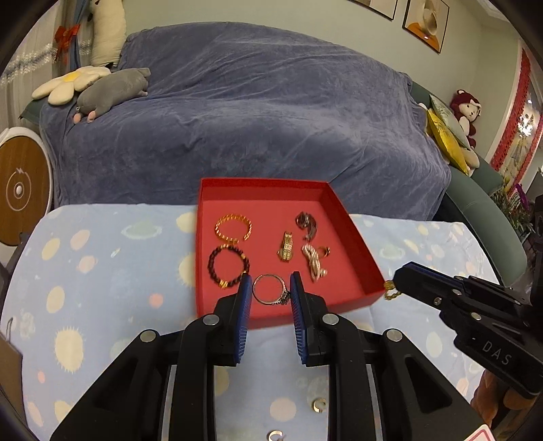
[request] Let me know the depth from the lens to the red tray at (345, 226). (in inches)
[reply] 13.5 inches.
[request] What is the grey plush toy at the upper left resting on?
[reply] It is resting on the covered sofa.
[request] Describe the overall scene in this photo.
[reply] A gripper reaches over a table covered with a pale, polka-dotted cloth, holding a small ring-shaped item above an open container of bracelets and other small accessories. Behind the table is a sofa draped with a dark grey-blue cover, with plush toys and cushions on it. A hand is visible at the lower right, and framed pictures hang on the wall.
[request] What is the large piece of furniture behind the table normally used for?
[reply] Sitting or lounging
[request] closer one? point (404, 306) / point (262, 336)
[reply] Point (262, 336).
